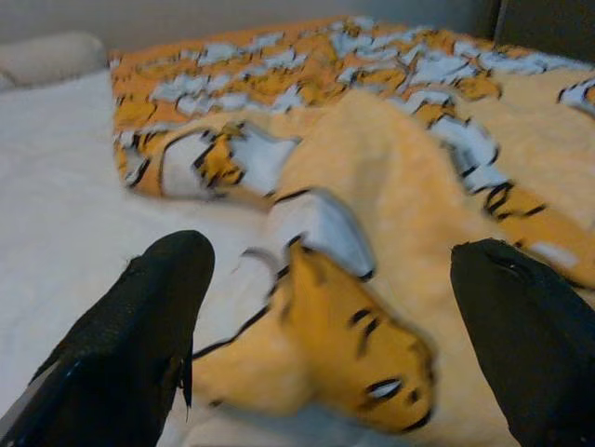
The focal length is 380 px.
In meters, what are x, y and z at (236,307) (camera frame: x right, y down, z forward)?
(-0.053, 0.069, 0.312)

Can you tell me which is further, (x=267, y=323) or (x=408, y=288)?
(x=408, y=288)

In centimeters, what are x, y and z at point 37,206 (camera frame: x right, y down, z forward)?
(-37.6, -2.6, 53.5)

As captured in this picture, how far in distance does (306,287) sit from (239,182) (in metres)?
0.192

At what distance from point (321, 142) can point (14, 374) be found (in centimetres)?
36.0

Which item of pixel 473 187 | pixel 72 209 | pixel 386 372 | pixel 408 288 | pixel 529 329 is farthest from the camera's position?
pixel 72 209

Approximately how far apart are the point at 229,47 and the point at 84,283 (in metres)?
0.918

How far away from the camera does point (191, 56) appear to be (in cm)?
107.5

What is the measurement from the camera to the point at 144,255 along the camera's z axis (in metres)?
0.086

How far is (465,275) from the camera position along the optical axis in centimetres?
9.5

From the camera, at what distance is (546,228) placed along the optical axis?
0.364 metres

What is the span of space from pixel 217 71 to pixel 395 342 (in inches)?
33.25

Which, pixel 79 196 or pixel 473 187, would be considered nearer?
pixel 473 187

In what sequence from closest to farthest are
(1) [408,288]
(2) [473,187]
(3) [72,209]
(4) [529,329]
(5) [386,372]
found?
(4) [529,329]
(5) [386,372]
(1) [408,288]
(2) [473,187]
(3) [72,209]

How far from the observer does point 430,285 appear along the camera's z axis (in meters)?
0.343

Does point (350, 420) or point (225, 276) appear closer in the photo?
point (350, 420)

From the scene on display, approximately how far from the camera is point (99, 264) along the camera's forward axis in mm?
425

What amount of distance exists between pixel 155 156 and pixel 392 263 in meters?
0.342

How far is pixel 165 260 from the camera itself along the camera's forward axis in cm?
8.2

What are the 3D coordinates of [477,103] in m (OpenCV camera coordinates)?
(0.291, -0.199, 0.623)

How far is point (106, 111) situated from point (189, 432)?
2.428 feet

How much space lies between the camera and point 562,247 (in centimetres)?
35.2

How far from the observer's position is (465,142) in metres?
0.524
